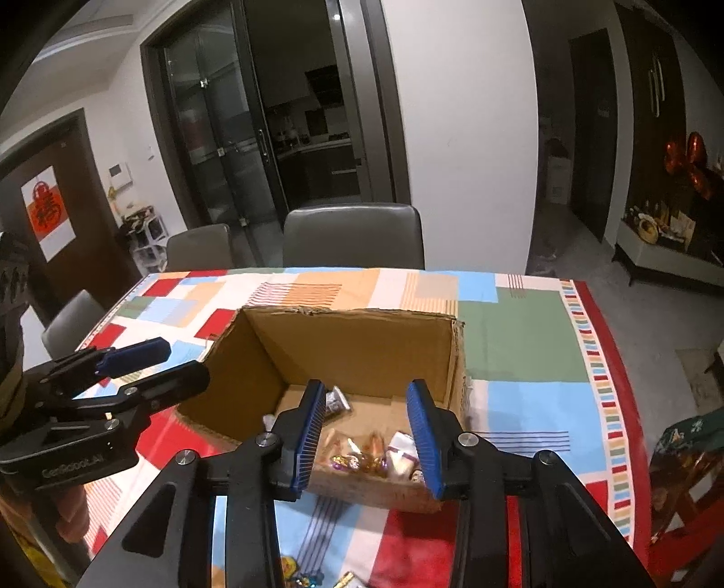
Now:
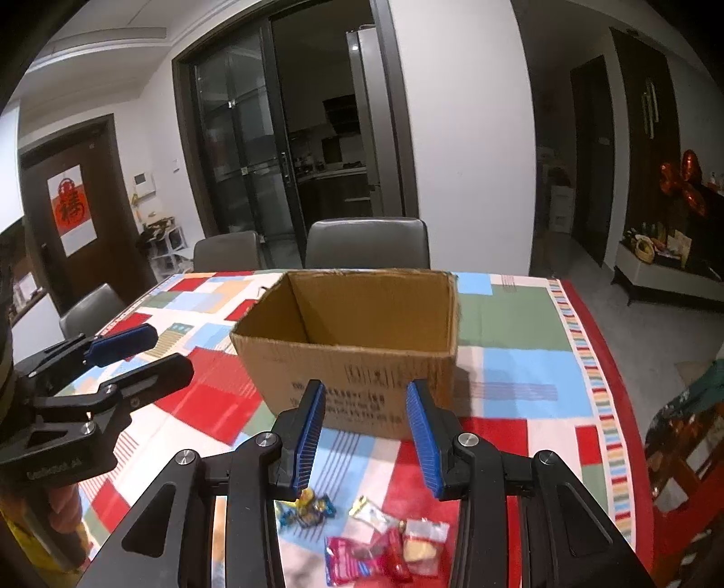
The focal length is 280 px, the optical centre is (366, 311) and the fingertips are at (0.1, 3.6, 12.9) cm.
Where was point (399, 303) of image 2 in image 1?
[386, 346]
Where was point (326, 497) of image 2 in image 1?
[309, 573]
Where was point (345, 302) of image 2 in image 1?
[318, 342]
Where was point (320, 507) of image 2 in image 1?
[303, 583]
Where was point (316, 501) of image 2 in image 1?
[299, 576]
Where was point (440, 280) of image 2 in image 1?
[439, 325]
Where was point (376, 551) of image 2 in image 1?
out of view
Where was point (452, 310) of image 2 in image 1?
[453, 362]
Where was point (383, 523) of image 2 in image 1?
out of view
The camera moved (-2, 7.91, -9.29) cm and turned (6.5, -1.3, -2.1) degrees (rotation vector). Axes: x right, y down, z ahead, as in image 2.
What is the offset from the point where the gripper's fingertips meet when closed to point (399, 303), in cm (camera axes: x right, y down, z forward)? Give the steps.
Match in image 1: (386, 346)
Lens distortion: small
Without the rotation = (386, 346) rotated by (-6.5, 1.3, 2.1) degrees = (391, 380)
Disparity in y = 380 - 303 = 77 px
Pixels from centre = 380 - 311 = 69 px
Depth = (focal length * move down - pixels from centre * move ahead) / disparity = (280 * 7.91 - 69 * (-9.29)) / 77 = (2214.8 - (-641.01)) / 77 = 2855.81 / 77 = 37.1 cm
Right of the camera = (x - centre x) * depth / focal length = (399 - 366) * 37.1 / 280 = 4.4 cm
Down from the camera = (y - centre y) * depth / focal length = (303 - 311) * 37.1 / 280 = -1.1 cm
From the fingertips = (right, down, depth) - fingertips = (4.4, -1.1, 37.1) - (0.1, 3.6, 12.9) = (4.3, -4.7, 24.2) cm
Between the fingers? no
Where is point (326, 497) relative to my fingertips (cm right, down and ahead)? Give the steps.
Match in image 1: (309, 573)
Lens distortion: too large to triangulate
Depth by eye ≈ 23.8 cm
Right of the camera ≈ -4.0 cm
Down from the camera ≈ 19.1 cm
From the fingertips = (right, down, depth) - fingertips = (-4.0, 19.1, 23.8) - (0.1, 3.6, 12.9) = (-4.1, 15.5, 10.9) cm
Between the fingers? no
